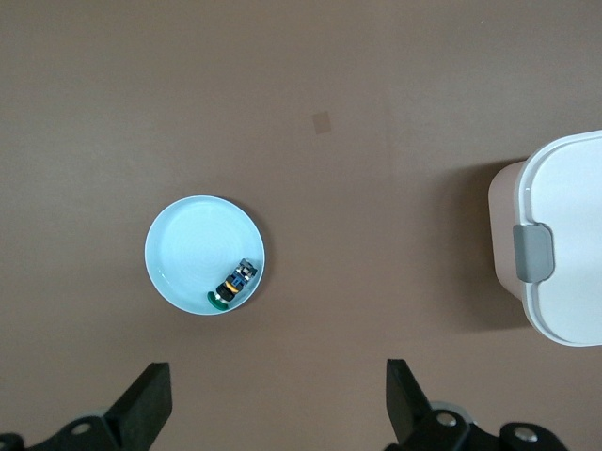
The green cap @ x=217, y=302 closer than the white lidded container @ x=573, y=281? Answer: nope
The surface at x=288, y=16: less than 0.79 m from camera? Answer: yep
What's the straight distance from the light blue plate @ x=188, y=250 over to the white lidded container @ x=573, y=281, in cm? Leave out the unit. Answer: 50.5
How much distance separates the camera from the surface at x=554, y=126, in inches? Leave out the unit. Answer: 20.6
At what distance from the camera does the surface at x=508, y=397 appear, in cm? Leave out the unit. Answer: 57.3
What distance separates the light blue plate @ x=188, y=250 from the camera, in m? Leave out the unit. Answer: 0.568
